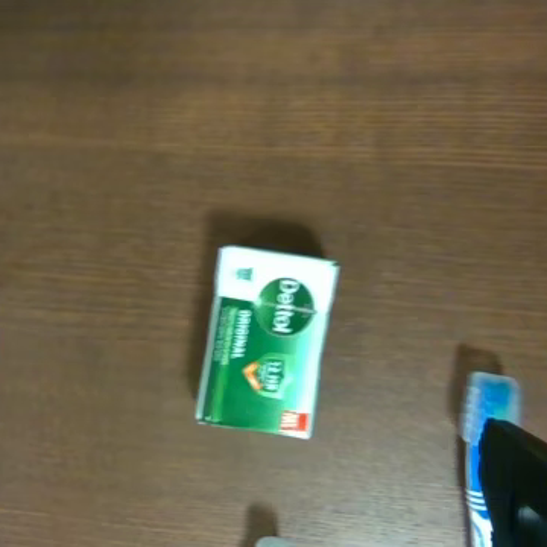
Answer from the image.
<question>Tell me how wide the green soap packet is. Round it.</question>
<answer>I'd estimate 5 cm.</answer>
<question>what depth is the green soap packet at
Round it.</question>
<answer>About 24 cm.</answer>
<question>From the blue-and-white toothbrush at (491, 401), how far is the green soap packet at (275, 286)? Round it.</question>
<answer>~12 cm</answer>
